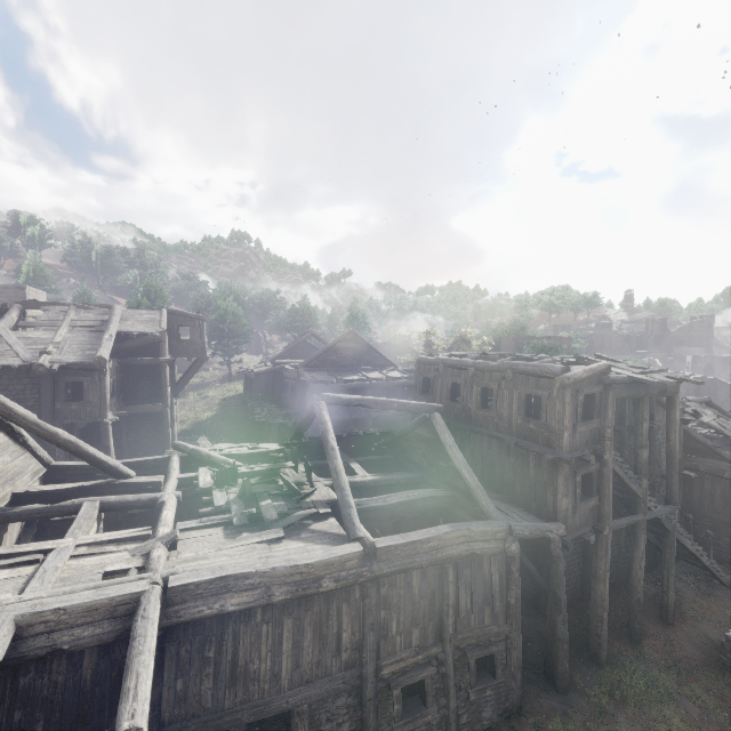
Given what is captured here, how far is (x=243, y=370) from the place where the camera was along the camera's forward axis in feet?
102

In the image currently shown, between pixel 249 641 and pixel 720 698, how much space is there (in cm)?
1593

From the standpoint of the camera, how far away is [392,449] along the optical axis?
57.8 ft

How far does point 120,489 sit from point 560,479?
1498 cm

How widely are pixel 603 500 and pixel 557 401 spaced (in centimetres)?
427

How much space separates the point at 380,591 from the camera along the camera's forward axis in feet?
30.6

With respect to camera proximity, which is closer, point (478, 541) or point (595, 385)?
point (478, 541)

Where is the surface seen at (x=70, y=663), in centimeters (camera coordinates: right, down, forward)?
(-545, 549, 675)

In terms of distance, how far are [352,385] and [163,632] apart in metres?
19.6

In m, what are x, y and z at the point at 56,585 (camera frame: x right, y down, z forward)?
(-6.35, 4.52, 7.51)

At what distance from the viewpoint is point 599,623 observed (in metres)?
13.3

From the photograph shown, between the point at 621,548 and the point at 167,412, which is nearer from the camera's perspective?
the point at 621,548

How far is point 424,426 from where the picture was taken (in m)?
15.4

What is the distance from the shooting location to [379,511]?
11.7 meters

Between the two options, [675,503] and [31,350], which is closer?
[675,503]

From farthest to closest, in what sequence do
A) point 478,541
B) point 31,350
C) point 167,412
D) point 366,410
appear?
point 366,410 > point 167,412 > point 31,350 > point 478,541

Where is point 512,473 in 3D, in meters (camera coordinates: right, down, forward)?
(5.75, 4.23, 14.31)

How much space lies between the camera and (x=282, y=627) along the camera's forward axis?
8.37 metres

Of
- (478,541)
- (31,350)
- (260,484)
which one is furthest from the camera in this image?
(31,350)

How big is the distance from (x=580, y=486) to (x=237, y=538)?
1139 cm

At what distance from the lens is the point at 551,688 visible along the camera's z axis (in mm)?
12234

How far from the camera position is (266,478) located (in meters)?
13.2

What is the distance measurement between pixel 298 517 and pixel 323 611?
2430 millimetres
